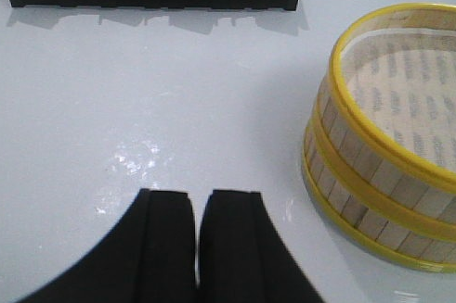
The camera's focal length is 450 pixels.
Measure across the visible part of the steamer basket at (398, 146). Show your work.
Actual span ≈ 22.4 cm
Edge pixels: (398, 5), (398, 261)
Span in the image = 261 − 5 = 256 px
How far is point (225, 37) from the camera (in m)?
0.610
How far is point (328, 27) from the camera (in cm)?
62.8
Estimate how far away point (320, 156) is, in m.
0.413
